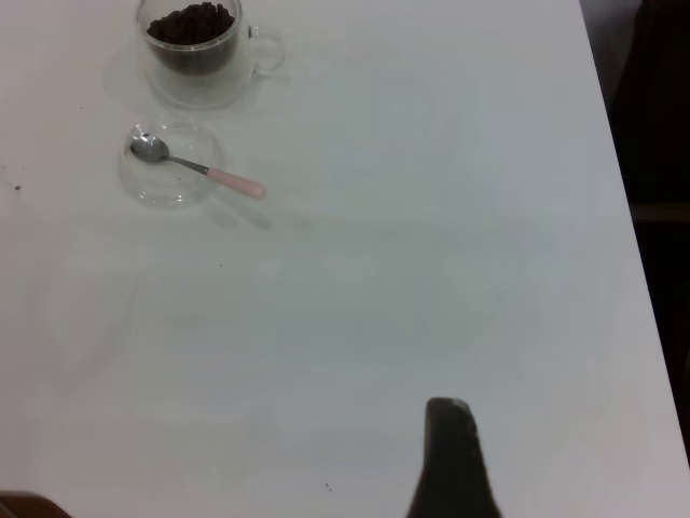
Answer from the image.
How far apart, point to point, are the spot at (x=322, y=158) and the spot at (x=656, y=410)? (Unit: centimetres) 32.9 cm.
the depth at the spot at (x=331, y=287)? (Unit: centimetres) 51.5 cm.
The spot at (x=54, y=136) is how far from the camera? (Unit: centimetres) 57.4 cm.
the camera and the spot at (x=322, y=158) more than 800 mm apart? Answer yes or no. No.
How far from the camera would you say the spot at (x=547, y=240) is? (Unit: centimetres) 54.4 cm.
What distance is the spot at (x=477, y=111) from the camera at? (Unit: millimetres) 609 mm.
